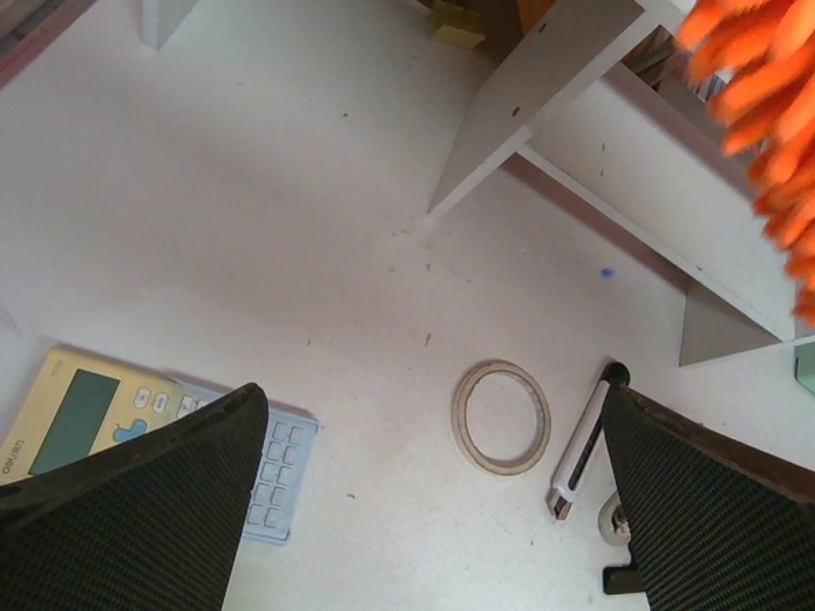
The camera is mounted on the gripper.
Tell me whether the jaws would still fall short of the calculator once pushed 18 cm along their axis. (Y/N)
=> N
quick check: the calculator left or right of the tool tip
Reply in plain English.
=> Left, no doubt.
